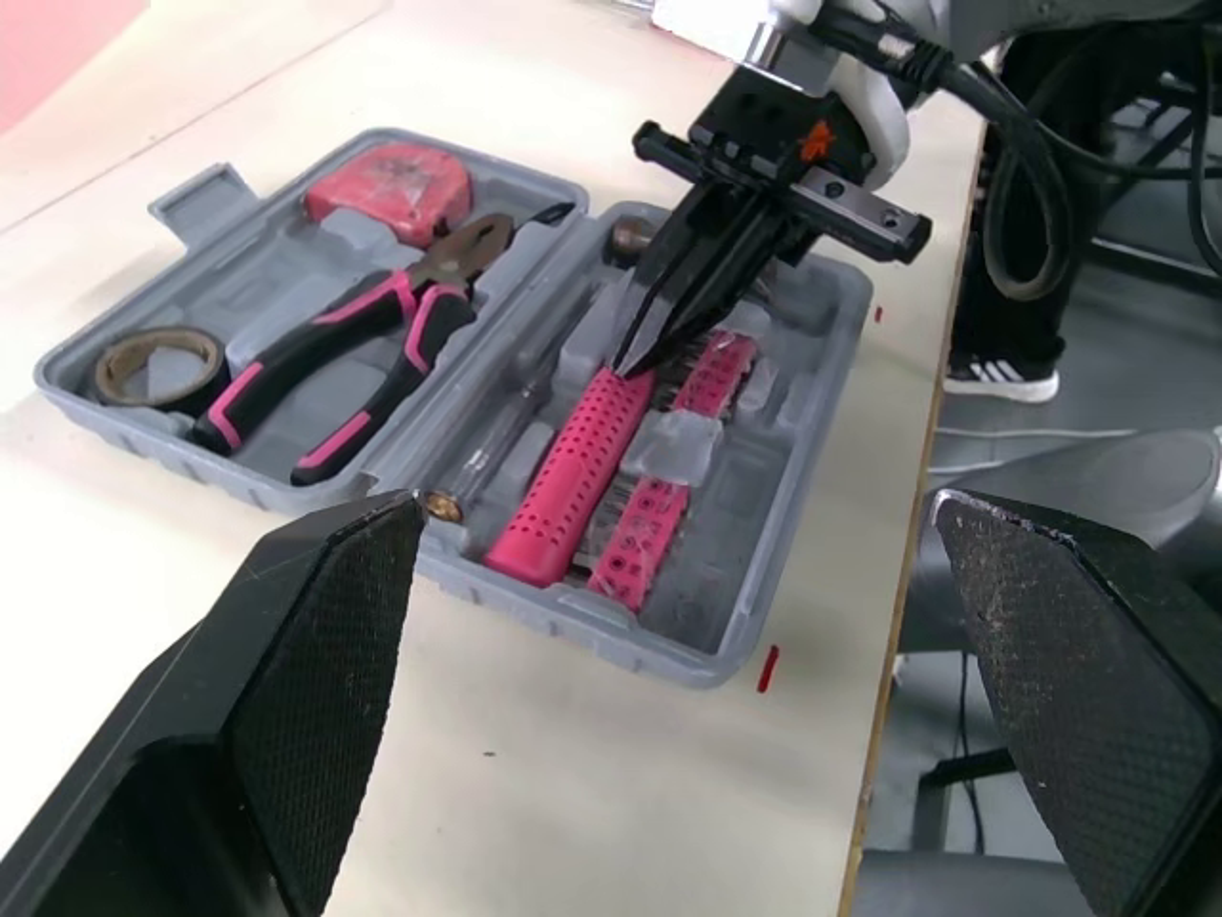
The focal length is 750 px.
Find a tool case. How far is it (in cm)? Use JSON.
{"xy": [260, 268], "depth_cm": 29.7}
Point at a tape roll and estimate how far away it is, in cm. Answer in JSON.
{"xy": [125, 358], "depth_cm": 25.9}
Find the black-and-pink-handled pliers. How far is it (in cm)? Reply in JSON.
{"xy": [426, 297], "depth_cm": 28.1}
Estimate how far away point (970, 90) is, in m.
0.215
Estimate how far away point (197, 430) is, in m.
0.239
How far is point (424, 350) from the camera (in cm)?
26.8
